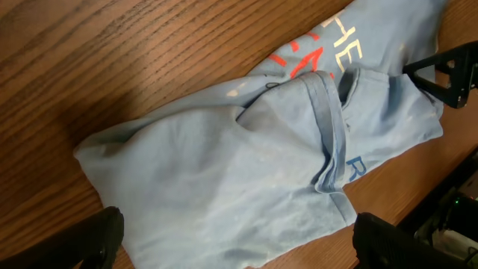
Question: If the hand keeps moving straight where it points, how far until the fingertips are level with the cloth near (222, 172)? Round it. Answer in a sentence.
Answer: The along-axis distance from the fingertips to the cloth near (222, 172) works out to 10 centimetres.

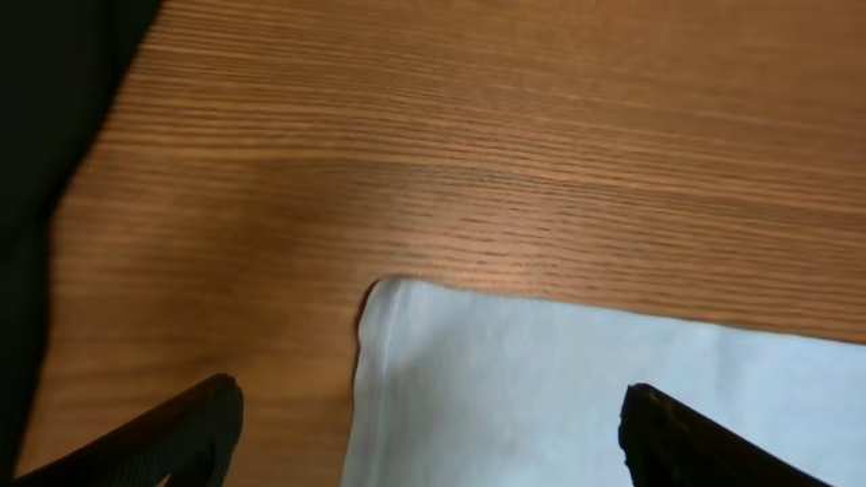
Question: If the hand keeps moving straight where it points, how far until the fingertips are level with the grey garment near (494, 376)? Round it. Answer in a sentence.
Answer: The along-axis distance from the fingertips to the grey garment near (494, 376) works out to 8 centimetres.

